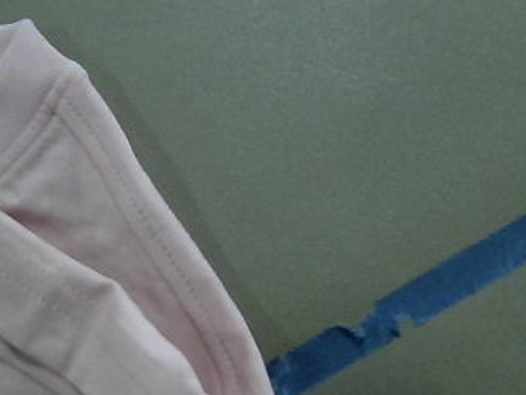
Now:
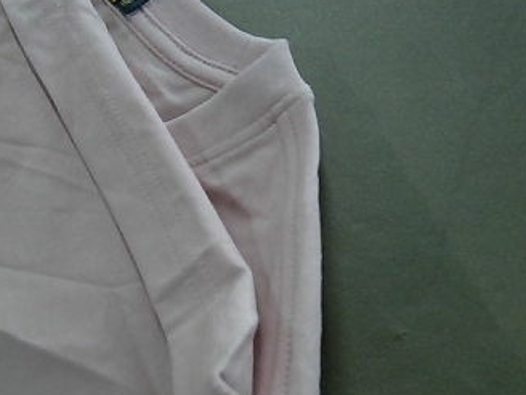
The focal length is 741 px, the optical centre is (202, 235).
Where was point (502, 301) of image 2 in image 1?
out of view
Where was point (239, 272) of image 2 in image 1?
moved
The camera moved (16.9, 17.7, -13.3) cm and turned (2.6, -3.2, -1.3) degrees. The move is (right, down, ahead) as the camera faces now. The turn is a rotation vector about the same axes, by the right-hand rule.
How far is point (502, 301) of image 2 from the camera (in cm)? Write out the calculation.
In image 1: out of view, so can't triangulate
Estimated depth ~ 21.2 cm
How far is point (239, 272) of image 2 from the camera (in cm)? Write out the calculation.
In image 1: it moved, so can't triangulate
Estimated depth ~ 21.0 cm
